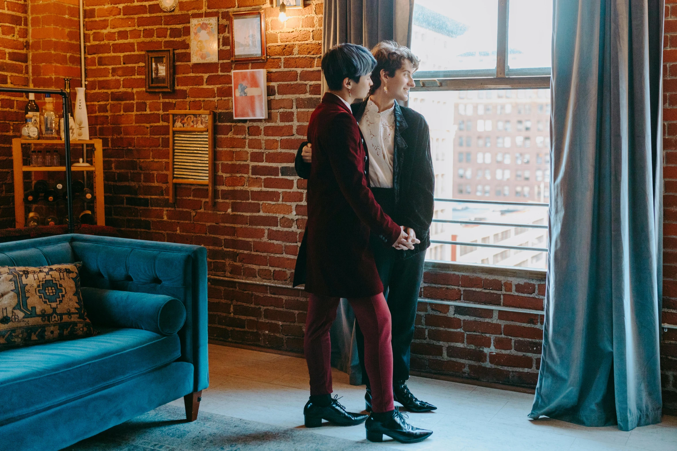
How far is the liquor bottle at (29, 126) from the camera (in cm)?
388.1
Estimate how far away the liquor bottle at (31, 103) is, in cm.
400.8
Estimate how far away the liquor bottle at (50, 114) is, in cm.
390.8
